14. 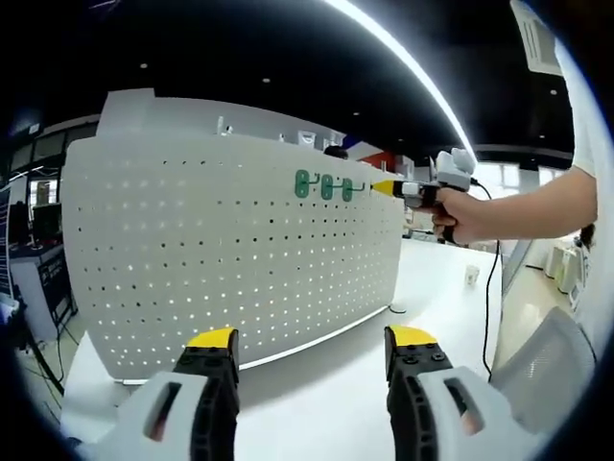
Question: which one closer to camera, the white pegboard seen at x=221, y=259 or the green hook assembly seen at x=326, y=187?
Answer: the white pegboard

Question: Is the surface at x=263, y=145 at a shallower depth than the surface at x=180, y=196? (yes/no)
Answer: no

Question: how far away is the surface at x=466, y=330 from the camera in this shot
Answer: 14.6 inches

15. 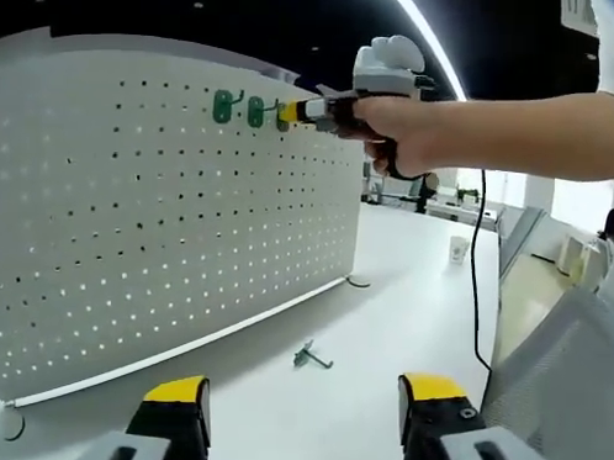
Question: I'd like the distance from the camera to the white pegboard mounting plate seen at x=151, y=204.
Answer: 9.6 inches

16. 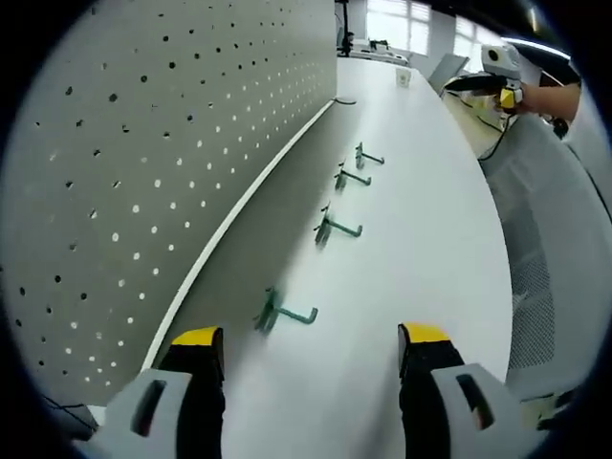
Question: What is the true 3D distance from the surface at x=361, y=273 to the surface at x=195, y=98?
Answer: 8.4 inches

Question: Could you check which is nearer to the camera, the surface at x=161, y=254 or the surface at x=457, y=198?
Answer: the surface at x=161, y=254

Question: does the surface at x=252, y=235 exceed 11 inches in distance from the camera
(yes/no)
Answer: no

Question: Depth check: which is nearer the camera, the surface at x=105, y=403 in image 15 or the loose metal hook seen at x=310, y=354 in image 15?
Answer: the surface at x=105, y=403 in image 15

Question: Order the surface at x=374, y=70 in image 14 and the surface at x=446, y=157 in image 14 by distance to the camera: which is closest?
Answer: the surface at x=446, y=157 in image 14

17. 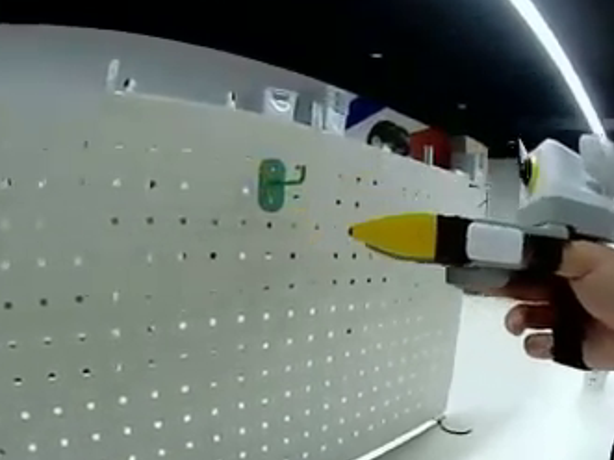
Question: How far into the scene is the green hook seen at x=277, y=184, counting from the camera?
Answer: 13.0 inches

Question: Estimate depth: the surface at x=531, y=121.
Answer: 166.3 inches

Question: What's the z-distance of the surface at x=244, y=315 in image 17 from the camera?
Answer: 12.3 inches

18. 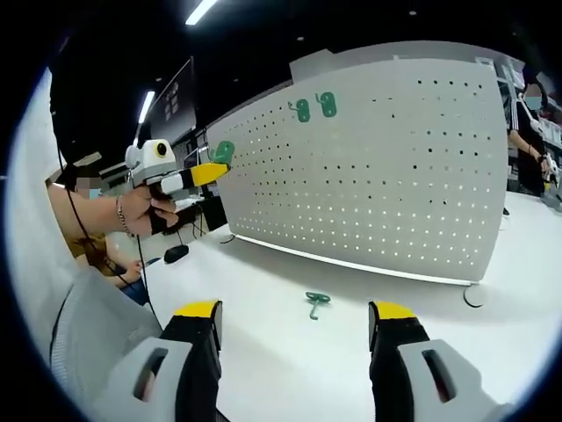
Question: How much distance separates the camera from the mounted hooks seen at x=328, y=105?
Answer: 10.5 inches

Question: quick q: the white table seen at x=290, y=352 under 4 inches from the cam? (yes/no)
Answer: no

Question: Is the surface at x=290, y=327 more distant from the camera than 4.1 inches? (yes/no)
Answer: yes

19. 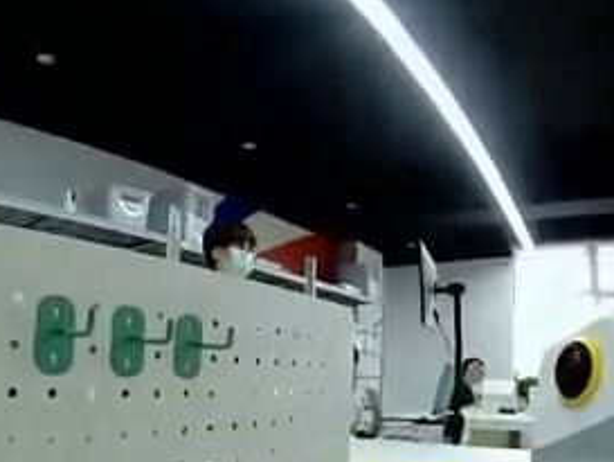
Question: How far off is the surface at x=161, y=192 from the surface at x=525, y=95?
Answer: 104.4 inches

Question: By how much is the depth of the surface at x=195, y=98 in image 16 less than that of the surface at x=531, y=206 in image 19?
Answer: 176.2 inches

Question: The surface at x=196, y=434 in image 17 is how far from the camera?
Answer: 11.1 inches

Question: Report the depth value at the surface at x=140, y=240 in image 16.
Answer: 4.4 inches

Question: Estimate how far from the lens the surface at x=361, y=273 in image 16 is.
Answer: 7.1 inches

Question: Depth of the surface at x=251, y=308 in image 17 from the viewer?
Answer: 12.5 inches

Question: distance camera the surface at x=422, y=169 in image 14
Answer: 182.7 inches

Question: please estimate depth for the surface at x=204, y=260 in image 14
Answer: 9.4 inches

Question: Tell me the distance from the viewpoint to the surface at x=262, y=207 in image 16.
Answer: 9.3 inches

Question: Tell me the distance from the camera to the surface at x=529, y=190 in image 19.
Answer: 169.4 inches

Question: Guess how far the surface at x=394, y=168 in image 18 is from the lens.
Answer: 9.7 inches

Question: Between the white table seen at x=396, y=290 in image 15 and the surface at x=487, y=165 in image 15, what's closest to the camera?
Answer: the surface at x=487, y=165 in image 15

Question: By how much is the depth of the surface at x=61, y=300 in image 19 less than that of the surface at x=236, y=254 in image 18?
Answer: 10.3 inches

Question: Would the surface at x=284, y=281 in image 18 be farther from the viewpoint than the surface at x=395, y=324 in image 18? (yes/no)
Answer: yes

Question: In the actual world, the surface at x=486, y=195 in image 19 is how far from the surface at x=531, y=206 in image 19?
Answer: 23.5 inches

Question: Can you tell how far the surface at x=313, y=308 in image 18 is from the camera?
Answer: 11.0 inches

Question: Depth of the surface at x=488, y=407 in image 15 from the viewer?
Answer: 8.1 inches

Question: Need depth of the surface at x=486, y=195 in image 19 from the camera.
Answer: 175.3 inches

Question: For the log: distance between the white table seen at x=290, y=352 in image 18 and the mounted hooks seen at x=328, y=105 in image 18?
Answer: 15.1 inches

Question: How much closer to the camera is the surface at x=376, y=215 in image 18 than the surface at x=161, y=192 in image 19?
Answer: 117.1 inches

